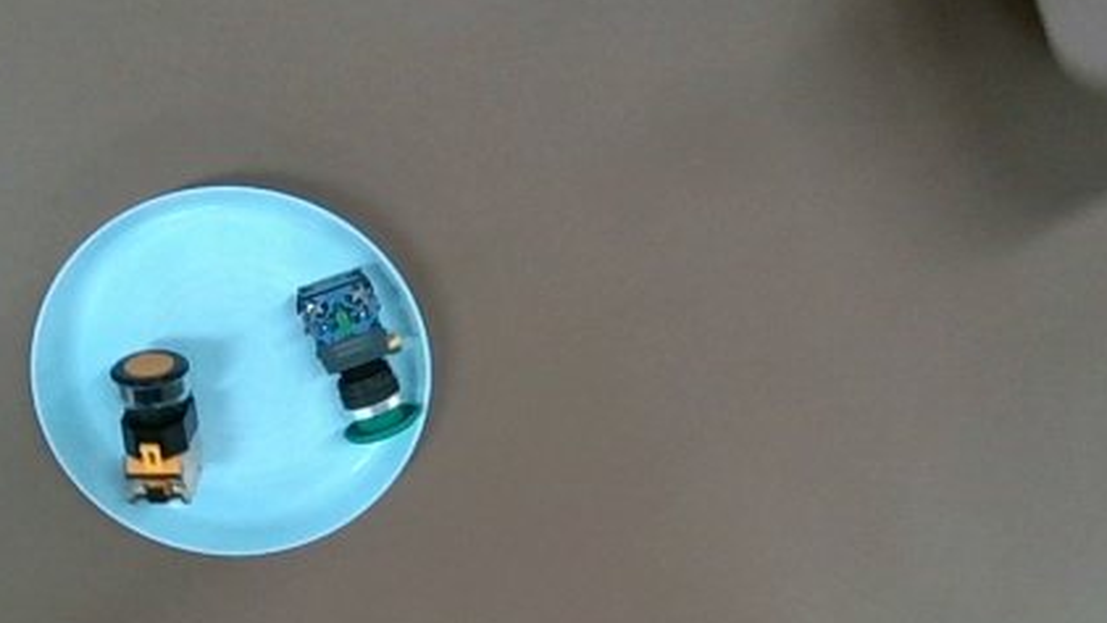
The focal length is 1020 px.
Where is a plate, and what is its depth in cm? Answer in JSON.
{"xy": [235, 269], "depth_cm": 48.1}
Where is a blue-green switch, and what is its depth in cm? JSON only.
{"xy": [353, 353], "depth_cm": 47.4}
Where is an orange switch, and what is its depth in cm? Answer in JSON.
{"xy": [153, 424], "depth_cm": 46.5}
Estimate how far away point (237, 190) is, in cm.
45.4
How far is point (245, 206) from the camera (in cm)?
46.7
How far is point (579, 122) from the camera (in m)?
0.487
